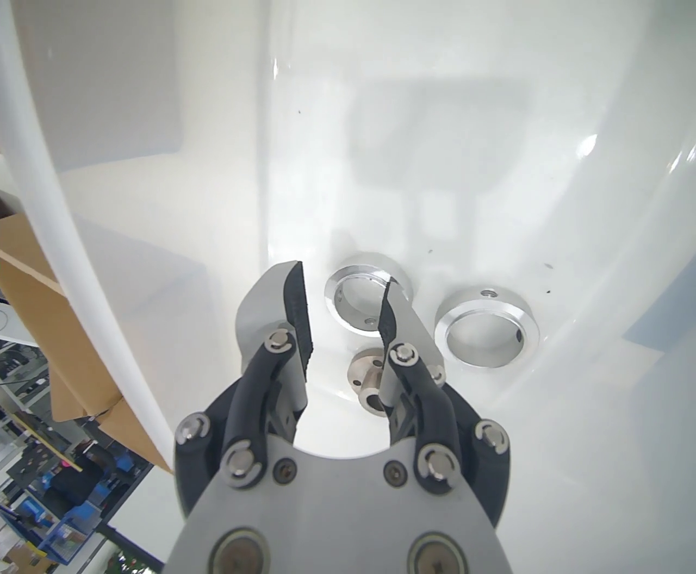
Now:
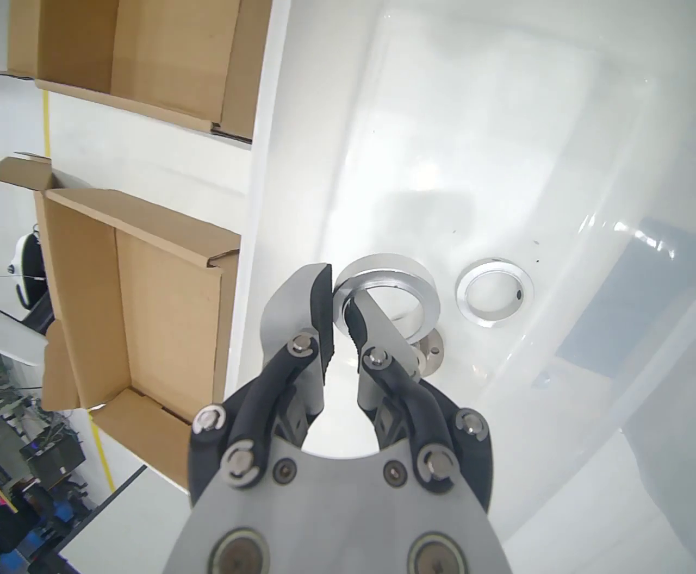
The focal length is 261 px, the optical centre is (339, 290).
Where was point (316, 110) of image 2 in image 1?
[218, 87]
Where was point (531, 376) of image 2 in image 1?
[532, 415]
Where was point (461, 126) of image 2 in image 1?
[432, 92]
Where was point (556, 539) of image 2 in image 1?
[554, 537]
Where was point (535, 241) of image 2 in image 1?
[547, 265]
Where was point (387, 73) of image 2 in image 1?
[305, 12]
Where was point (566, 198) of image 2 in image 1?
[601, 205]
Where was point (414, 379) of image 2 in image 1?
on the gripper
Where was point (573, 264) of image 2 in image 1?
[601, 297]
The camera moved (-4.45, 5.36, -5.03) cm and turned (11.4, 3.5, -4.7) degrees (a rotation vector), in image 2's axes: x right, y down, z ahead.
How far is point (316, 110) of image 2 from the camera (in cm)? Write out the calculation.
Same point in image 1: (218, 87)
Lens distortion: too large to triangulate
Depth ≈ 19.0 cm
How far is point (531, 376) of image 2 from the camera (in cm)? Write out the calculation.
Same point in image 1: (532, 415)
Lens distortion: too large to triangulate
Depth ≈ 20.0 cm
